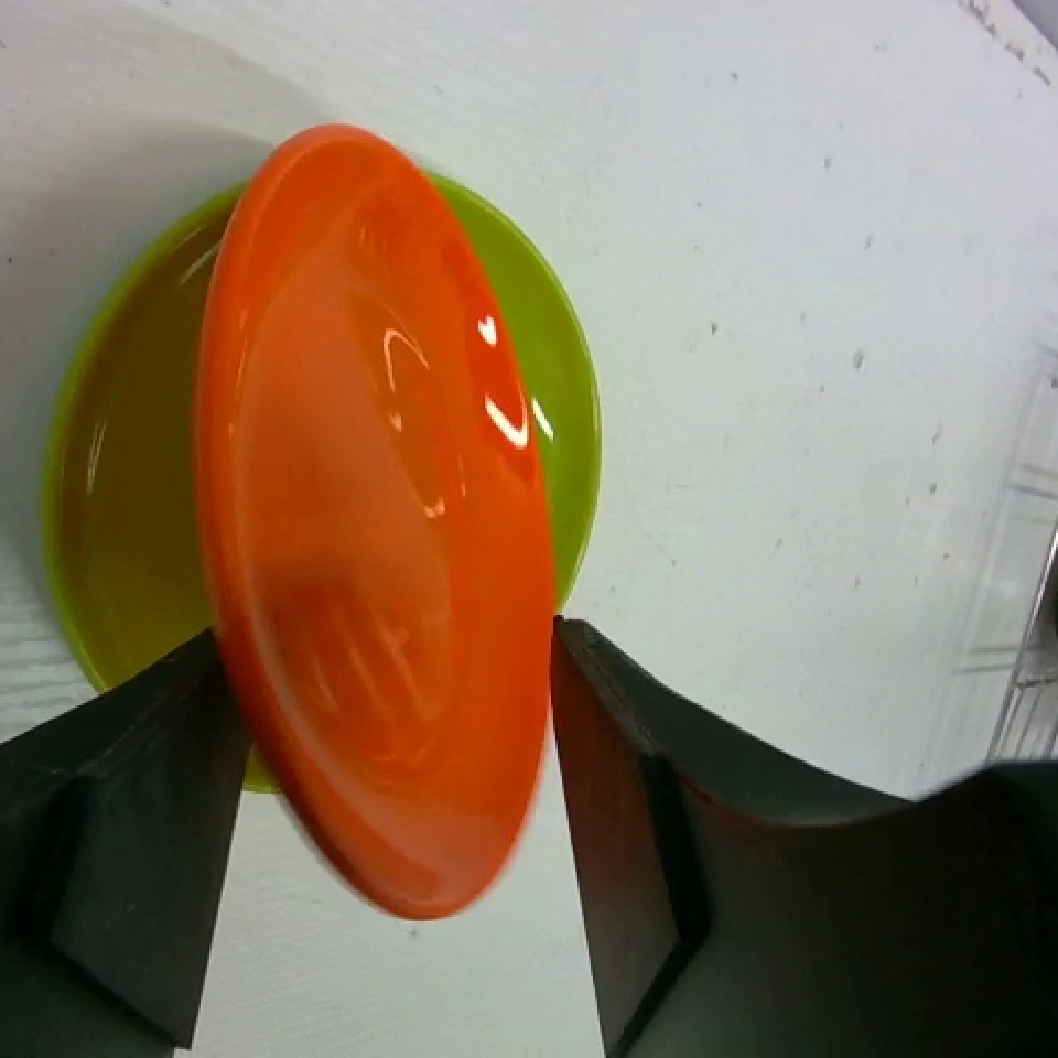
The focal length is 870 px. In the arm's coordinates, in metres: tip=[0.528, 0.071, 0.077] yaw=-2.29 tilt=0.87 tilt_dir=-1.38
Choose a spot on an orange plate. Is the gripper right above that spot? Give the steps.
Orange plate: pixel (369, 468)
Going straight down, the gripper lands at: (375, 622)
Gap right in the picture ≈ 0.006 m
Gap up in the picture ≈ 0.027 m
Picture right, in the arm's axes = (cos(yaw), sin(yaw)) = (cos(-2.29), sin(-2.29)) = (-0.659, -0.752)
Picture up, in the arm's axes = (-sin(yaw), cos(yaw)) = (0.752, -0.659)
Move = gap right * picture right + gap up * picture up = 0.006 * (-0.659, -0.752) + 0.027 * (0.752, -0.659) = (0.016, -0.022) m
Target = tip + move = (0.528, 0.071) + (0.016, -0.022) = (0.544, 0.049) m
Distance to move = sqrt(0.016^2 + (-0.022)^2) = 0.027 m
Lined up (within 0.02 m)? 0.027 >= 0.02, so no
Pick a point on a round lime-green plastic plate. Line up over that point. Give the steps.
Round lime-green plastic plate: pixel (117, 483)
Going straight down, the gripper lands at: (375, 622)
Gap right in the picture ≈ -0.028 m
Gap up in the picture ≈ 0.022 m
Picture right, in the arm's axes = (cos(yaw), sin(yaw)) = (cos(-2.29), sin(-2.29)) = (-0.659, -0.752)
Picture up, in the arm's axes = (-sin(yaw), cos(yaw)) = (0.752, -0.659)
Move = gap right * picture right + gap up * picture up = -0.028 * (-0.659, -0.752) + 0.022 * (0.752, -0.659) = (0.035, 0.007) m
Target = tip + move = (0.528, 0.071) + (0.035, 0.007) = (0.563, 0.078) m
Distance to move = sqrt(0.035^2 + 0.007^2) = 0.036 m
Already lined up (within 0.02 m)? 0.036 >= 0.02, so no
